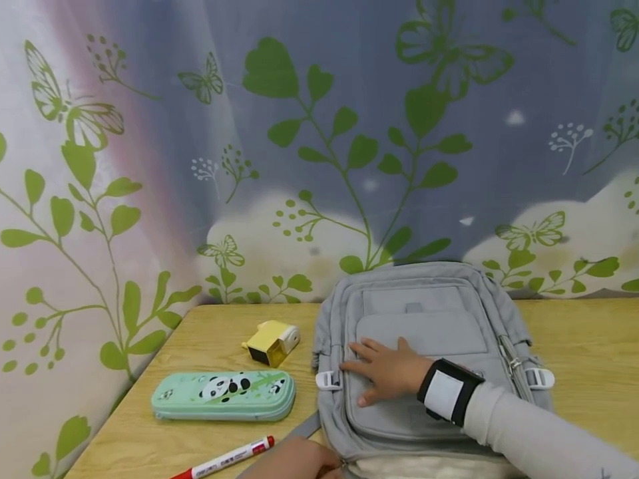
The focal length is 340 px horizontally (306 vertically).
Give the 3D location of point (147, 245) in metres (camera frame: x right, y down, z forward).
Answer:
(-0.334, 0.013, 0.693)

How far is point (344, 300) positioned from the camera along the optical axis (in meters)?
0.649

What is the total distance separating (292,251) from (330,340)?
205 mm

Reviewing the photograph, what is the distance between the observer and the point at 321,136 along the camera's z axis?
51.9 cm

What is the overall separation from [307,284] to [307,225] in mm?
166

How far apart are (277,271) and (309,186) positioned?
235 mm

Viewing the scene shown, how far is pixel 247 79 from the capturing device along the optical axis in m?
0.487

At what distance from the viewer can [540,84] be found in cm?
44.2

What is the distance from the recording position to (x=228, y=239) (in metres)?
0.681

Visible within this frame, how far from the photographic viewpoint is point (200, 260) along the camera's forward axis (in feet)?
2.472

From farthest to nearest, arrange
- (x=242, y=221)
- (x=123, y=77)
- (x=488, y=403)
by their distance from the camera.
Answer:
(x=242, y=221) → (x=123, y=77) → (x=488, y=403)

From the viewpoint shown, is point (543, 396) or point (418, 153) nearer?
point (543, 396)

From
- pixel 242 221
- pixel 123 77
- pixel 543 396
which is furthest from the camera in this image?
pixel 242 221

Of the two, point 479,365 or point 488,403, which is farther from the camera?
point 479,365

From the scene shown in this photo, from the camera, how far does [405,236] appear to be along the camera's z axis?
0.651 meters

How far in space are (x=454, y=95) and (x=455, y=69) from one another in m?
0.038

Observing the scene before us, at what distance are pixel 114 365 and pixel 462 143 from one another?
2.287 feet

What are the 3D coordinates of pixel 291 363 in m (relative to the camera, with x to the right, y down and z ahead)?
(-0.050, 0.250, 0.614)

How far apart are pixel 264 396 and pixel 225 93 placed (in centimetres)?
50.7

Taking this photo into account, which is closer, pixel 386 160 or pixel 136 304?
pixel 386 160

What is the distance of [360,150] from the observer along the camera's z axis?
1.729 ft

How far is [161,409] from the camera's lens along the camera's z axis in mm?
531

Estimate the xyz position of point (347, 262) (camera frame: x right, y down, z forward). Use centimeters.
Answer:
(5.8, 5.3, 68.2)
